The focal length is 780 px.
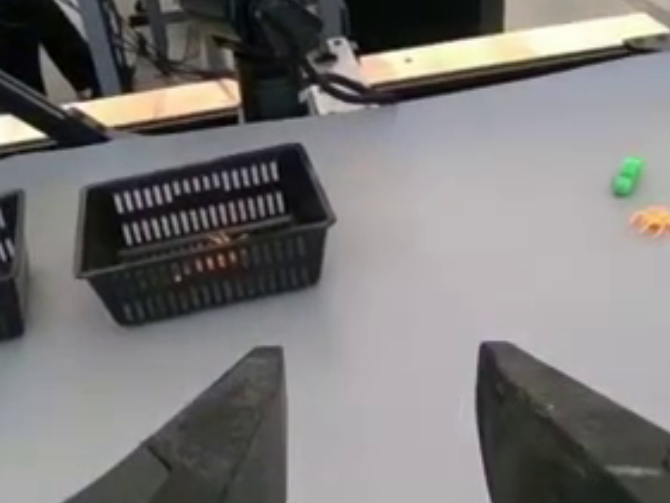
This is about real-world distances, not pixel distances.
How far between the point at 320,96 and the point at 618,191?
0.259 meters

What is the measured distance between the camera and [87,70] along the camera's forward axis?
2.176 m

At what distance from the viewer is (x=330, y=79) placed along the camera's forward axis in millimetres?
661

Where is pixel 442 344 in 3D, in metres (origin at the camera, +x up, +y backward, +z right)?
(-0.052, -0.435, 0.059)

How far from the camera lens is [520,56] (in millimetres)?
706

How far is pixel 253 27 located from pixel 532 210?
9.96 inches

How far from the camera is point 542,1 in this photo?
311.0 cm

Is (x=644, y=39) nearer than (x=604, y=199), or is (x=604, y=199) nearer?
(x=604, y=199)

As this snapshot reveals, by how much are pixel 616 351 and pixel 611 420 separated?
35.8 centimetres

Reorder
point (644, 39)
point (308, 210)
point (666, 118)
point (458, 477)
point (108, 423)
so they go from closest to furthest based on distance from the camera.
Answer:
1. point (458, 477)
2. point (108, 423)
3. point (308, 210)
4. point (666, 118)
5. point (644, 39)

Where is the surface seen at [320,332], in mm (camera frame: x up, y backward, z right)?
(-47, -452, -9)

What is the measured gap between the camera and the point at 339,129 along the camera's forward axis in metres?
0.657

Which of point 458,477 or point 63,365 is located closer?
point 458,477

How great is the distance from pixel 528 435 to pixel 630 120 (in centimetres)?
58.9

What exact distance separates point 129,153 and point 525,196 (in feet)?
1.034

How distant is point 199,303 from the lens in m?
0.472

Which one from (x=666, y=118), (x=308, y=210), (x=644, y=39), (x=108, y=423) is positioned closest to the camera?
(x=108, y=423)

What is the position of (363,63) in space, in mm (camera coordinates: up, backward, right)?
(174, -720, 26)

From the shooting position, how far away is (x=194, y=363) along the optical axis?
17.36 inches

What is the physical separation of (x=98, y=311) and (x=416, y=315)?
201mm

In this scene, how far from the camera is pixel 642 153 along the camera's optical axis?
0.578m

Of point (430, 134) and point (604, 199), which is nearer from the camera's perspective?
point (604, 199)

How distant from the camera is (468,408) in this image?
393 mm
